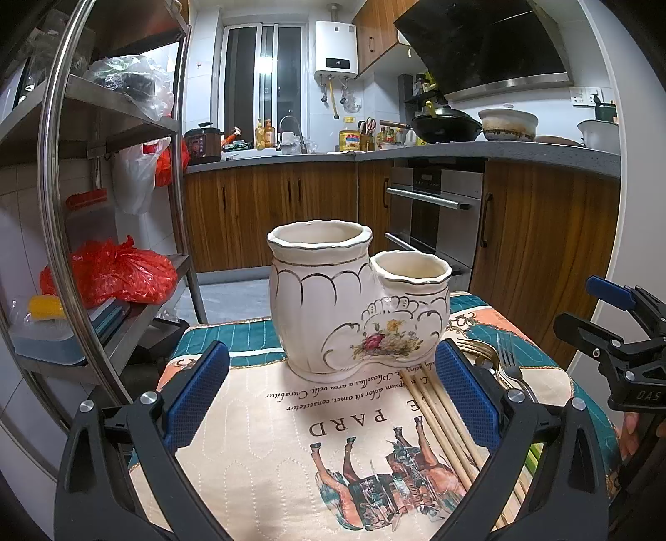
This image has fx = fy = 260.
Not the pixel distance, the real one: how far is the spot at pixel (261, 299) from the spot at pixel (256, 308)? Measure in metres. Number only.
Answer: 0.10
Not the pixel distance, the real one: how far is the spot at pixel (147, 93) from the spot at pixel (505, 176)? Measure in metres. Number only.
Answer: 0.84
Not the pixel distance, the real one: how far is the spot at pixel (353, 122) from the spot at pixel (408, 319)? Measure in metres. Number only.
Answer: 1.97
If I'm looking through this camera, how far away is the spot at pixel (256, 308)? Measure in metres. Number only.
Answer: 1.34
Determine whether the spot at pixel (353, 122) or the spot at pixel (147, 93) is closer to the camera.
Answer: spot at pixel (147, 93)
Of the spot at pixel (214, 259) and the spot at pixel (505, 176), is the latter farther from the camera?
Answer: no
